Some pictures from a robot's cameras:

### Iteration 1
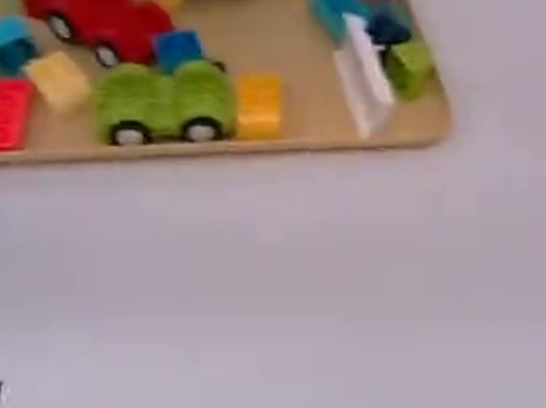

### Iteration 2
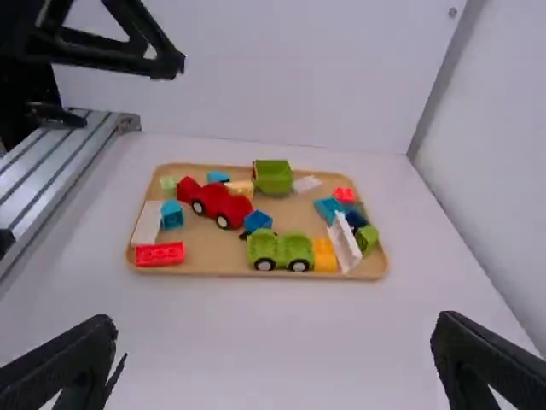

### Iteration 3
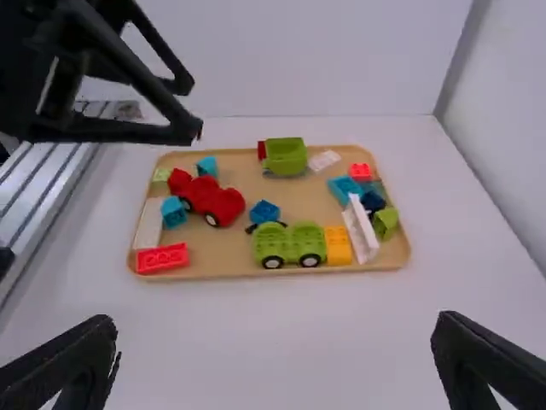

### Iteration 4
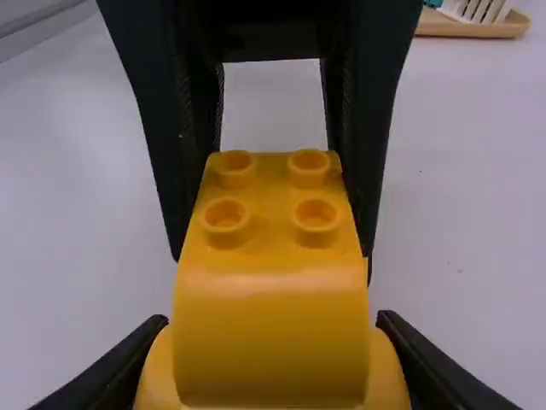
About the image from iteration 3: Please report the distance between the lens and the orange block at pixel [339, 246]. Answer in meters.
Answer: 0.442 m.
